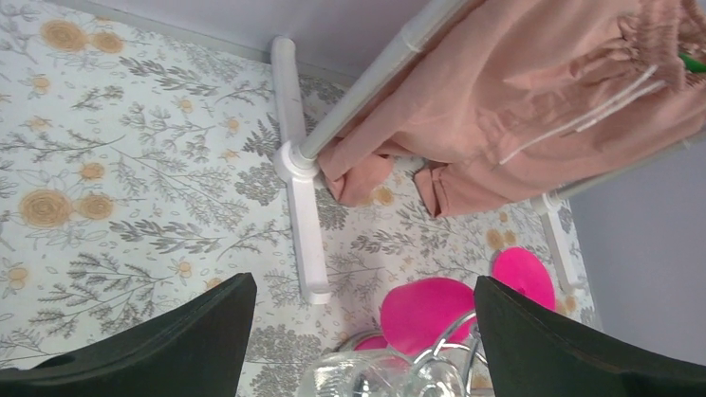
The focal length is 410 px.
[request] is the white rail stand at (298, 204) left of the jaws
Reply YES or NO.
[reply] YES.
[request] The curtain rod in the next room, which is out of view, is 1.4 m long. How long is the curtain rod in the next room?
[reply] 1.4 m
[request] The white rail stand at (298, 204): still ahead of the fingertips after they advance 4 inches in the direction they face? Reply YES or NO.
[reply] YES.
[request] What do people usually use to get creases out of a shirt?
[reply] An iron
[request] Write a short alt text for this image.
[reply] A gripper's view of a white stand with pink clothing on a flower-patterned surface.
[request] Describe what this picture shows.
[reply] Two dark gripper fingers reach in above bright pink and clear rounded items and curved metal wire, with a pink garment hanging on a white stand over a floral-patterned surface.
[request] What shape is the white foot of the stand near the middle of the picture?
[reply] It is a long, narrow bar with rounded ends.
